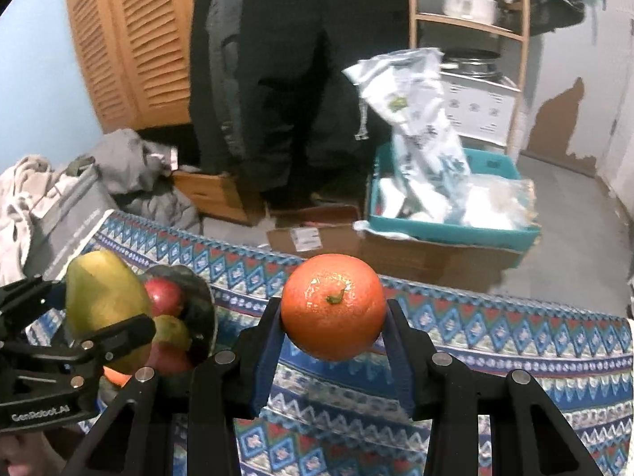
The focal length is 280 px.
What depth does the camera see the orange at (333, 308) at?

around 9.7 cm

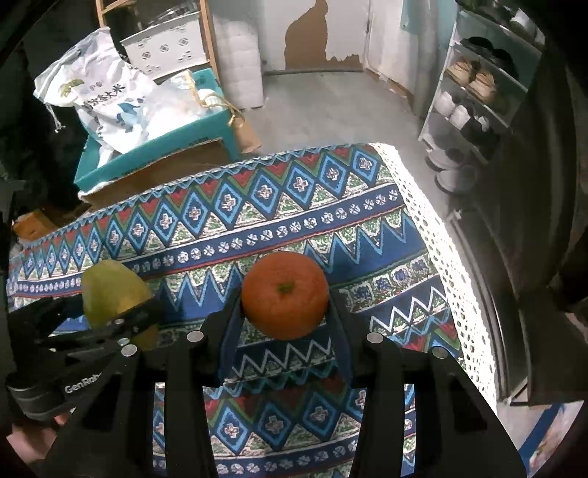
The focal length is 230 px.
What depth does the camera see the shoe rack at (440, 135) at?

around 75.7 cm

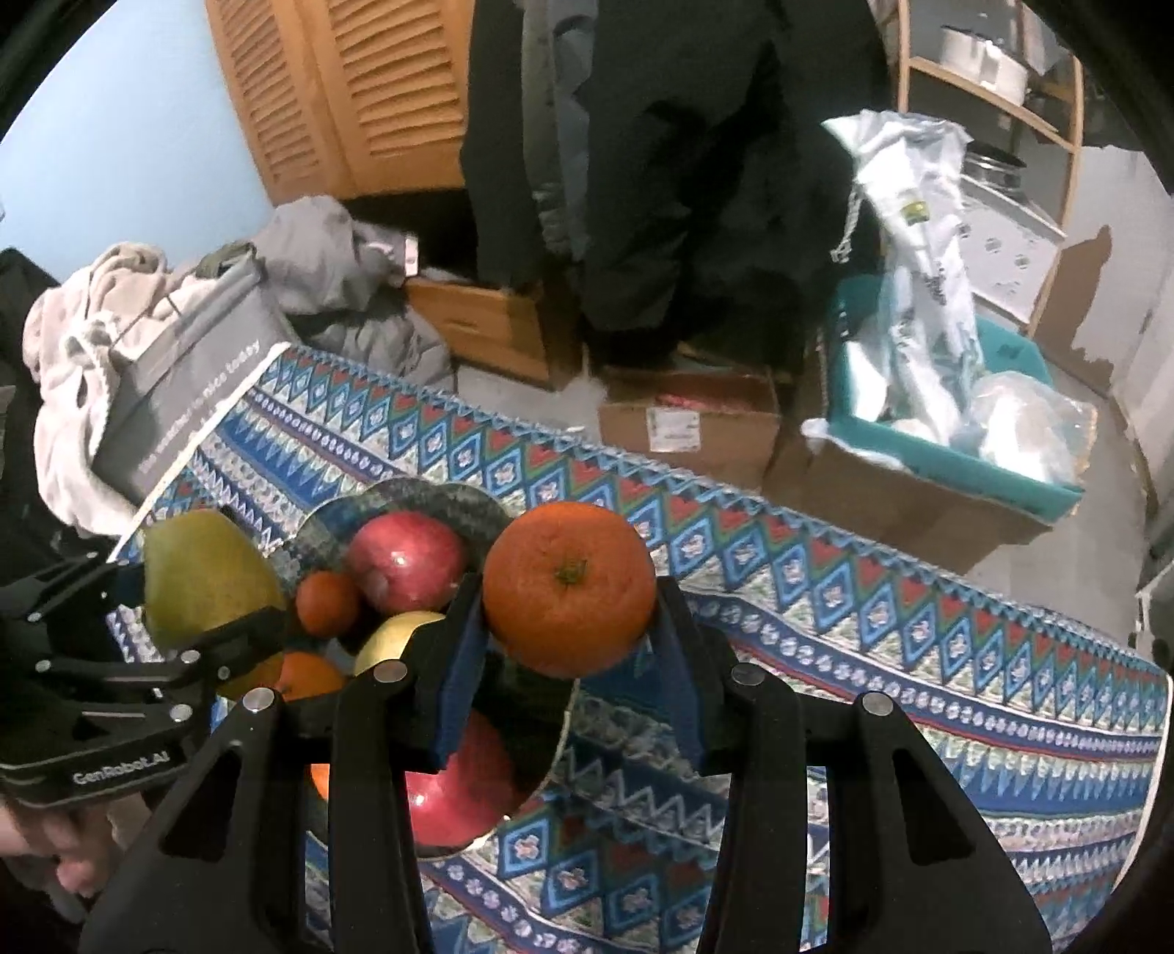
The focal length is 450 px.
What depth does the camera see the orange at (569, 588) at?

around 9.7 cm

